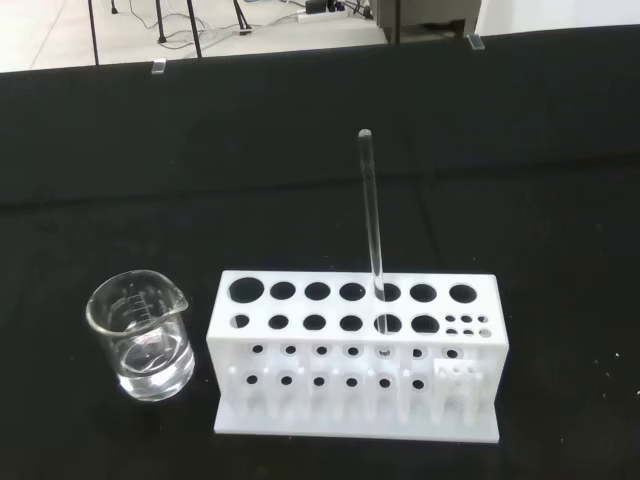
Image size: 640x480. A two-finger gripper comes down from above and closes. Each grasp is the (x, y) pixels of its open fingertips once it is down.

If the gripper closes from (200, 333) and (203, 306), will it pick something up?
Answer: No

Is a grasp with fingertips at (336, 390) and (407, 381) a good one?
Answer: No

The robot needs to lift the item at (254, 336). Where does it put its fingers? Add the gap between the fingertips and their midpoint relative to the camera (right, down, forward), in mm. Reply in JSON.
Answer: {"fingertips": [[355, 186], [356, 158]], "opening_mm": 29, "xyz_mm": [21, -45, 396]}

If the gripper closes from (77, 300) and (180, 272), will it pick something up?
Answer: No

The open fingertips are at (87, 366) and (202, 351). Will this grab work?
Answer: No

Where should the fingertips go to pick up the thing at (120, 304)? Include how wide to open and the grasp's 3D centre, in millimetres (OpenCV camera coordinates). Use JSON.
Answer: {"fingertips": [[86, 346], [195, 302]], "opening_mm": 90, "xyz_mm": [-147, 68, 499]}

